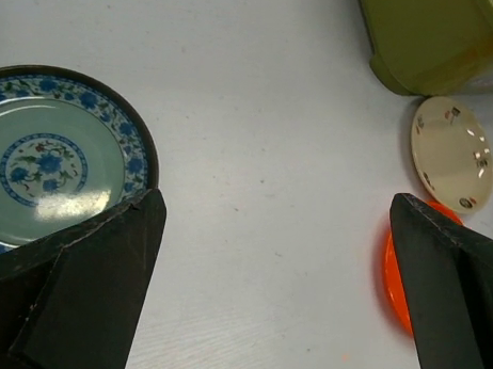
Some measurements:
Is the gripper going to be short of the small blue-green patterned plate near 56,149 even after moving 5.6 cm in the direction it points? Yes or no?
yes
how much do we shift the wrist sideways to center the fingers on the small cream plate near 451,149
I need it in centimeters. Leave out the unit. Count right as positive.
21.1
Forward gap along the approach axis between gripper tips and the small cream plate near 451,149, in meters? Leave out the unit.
0.265
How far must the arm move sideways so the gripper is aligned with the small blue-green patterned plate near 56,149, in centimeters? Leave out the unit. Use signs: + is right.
-16.5
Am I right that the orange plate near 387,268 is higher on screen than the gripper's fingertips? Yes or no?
no
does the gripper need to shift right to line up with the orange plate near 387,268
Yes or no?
yes
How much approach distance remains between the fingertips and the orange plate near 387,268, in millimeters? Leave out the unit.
99
